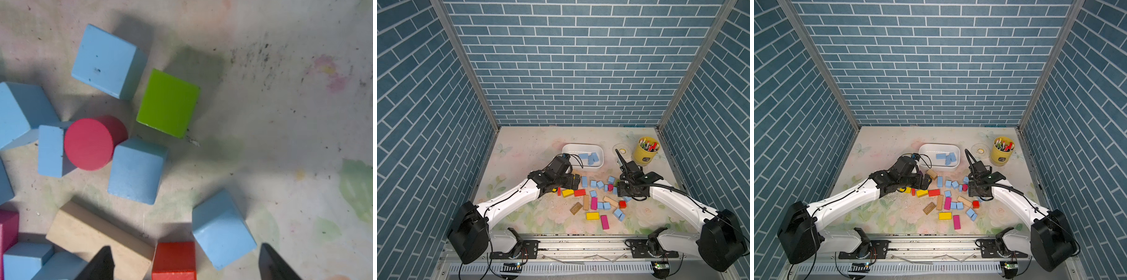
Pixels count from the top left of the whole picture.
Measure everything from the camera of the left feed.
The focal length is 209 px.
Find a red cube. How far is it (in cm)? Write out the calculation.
Pixel: (174, 272)
Opposite edges: (152, 278), (196, 277)
Span in the image = sqrt((196 - 152)^2 + (278 - 277)^2) = 44 px
True span ≈ 2.9 cm
Distance from the camera = focal length * true span / span in the image = 209 * 2.9 / 44 = 13.8 cm
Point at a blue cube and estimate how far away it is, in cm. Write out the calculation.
Pixel: (222, 229)
Opposite edges: (198, 243), (242, 216)
Span in the image = sqrt((242 - 198)^2 + (243 - 216)^2) = 52 px
True span ≈ 3.2 cm
Distance from the camera = focal length * true span / span in the image = 209 * 3.2 / 52 = 12.9 cm
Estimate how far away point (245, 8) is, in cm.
14.0
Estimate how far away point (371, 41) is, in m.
0.141
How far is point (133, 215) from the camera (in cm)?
16.2
